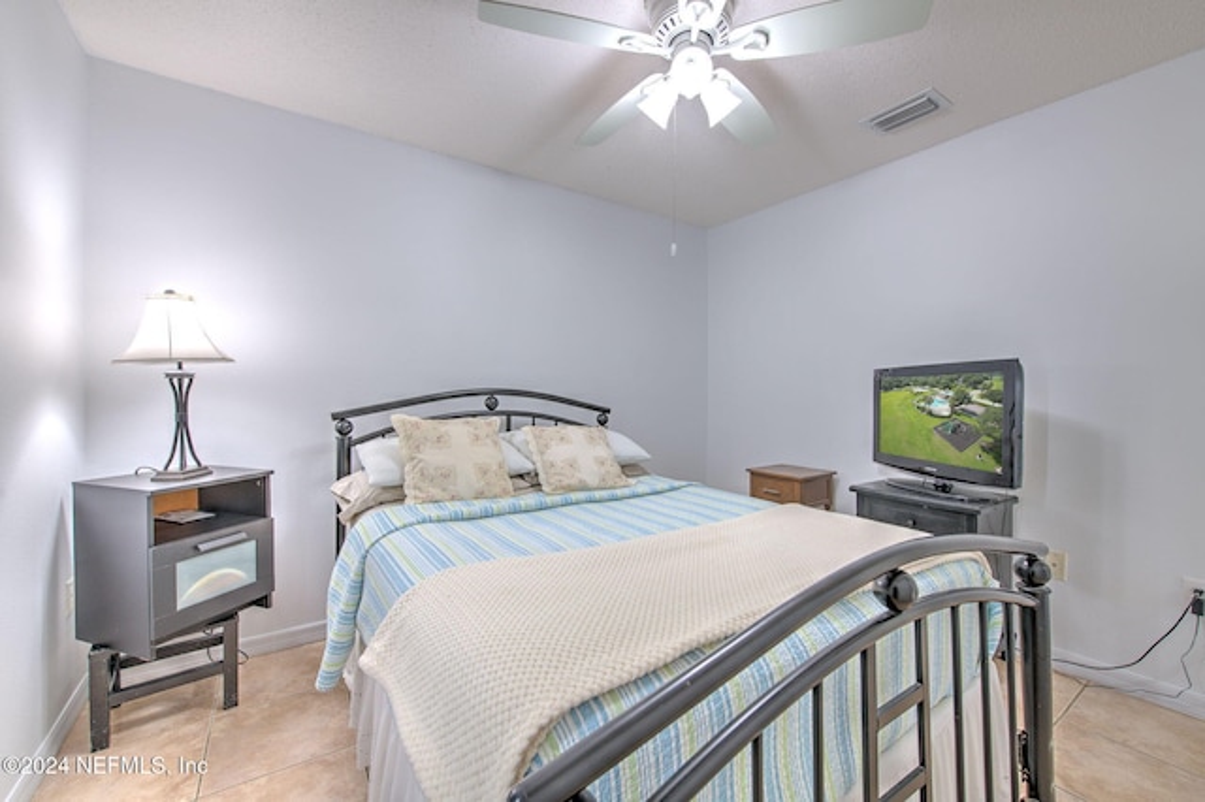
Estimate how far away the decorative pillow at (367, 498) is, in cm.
219.1
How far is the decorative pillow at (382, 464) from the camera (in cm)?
222.1
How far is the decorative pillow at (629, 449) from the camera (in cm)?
282.2
